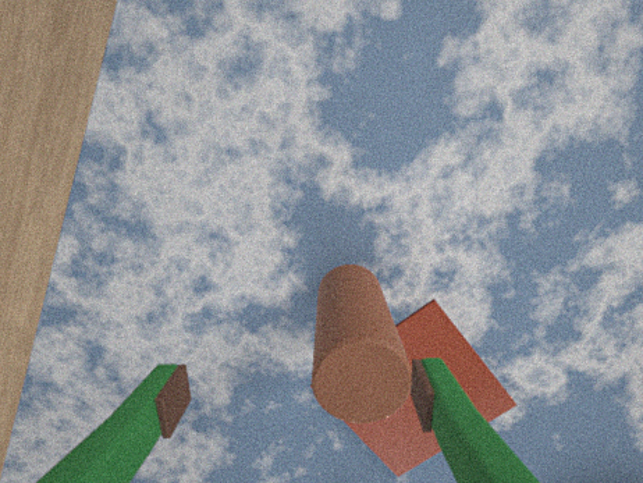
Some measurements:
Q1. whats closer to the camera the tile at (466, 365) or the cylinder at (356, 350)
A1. cylinder

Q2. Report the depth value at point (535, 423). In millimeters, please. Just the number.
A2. 226

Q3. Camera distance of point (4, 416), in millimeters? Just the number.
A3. 1292

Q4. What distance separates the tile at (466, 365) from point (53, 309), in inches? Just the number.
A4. 10.1

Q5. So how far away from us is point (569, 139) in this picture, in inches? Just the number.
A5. 7.0

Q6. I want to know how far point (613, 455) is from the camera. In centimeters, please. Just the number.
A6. 23.2

